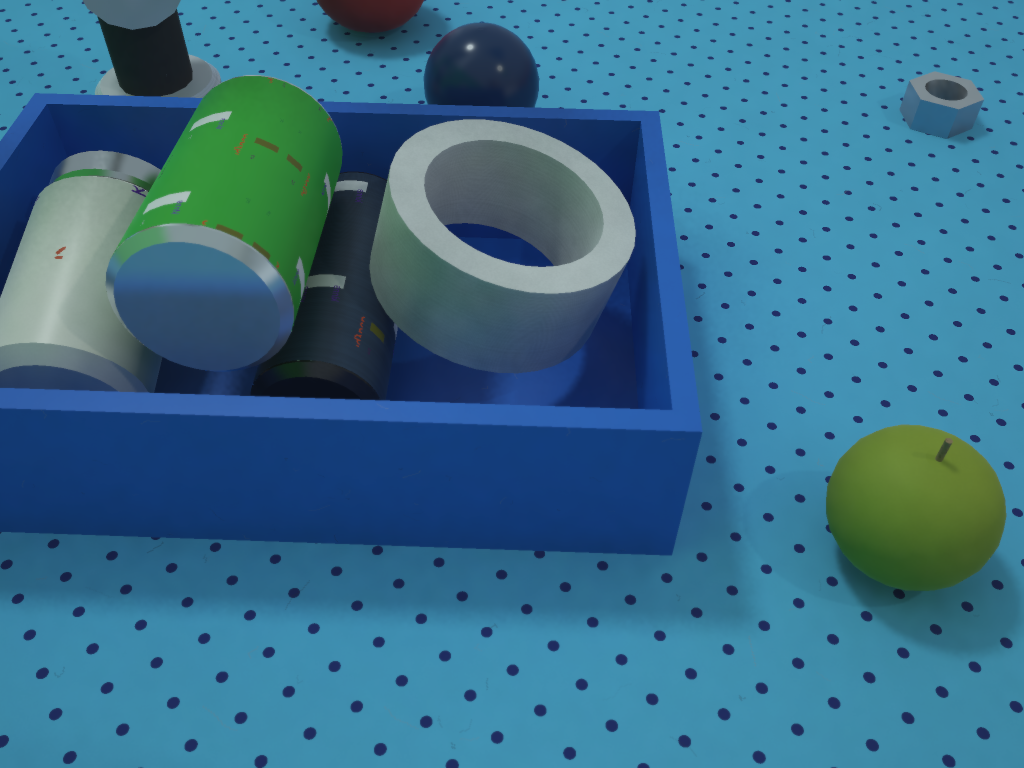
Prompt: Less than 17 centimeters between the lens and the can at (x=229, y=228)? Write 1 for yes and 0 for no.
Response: 0

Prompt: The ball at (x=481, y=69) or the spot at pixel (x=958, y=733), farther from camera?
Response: That would be the ball at (x=481, y=69).

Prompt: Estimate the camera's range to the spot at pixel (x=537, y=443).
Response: Its depth is about 32.3 centimeters.

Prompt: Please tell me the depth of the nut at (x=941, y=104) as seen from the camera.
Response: I'd say 56.3 centimeters.

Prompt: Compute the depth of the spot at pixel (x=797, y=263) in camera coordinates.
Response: Its depth is about 49.3 centimeters.

